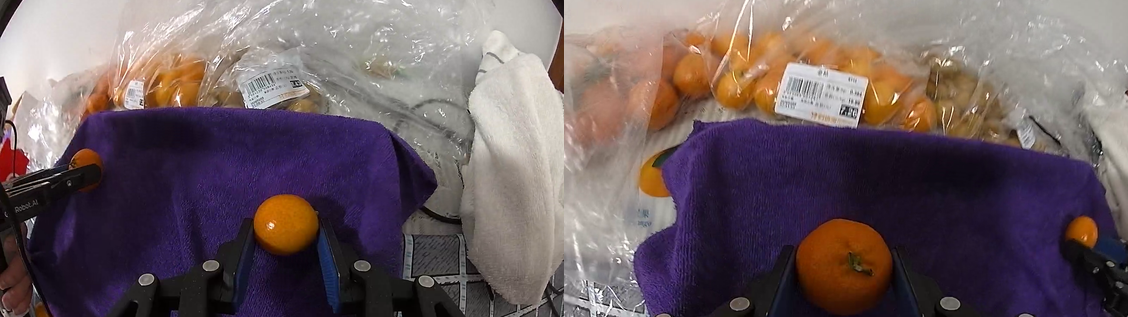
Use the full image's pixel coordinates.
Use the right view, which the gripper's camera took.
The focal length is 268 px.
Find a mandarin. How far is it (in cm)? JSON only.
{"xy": [843, 266], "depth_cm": 9.6}
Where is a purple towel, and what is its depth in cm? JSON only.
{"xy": [891, 187], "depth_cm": 15.0}
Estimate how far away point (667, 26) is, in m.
0.155
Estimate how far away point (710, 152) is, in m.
0.117
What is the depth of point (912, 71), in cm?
19.5
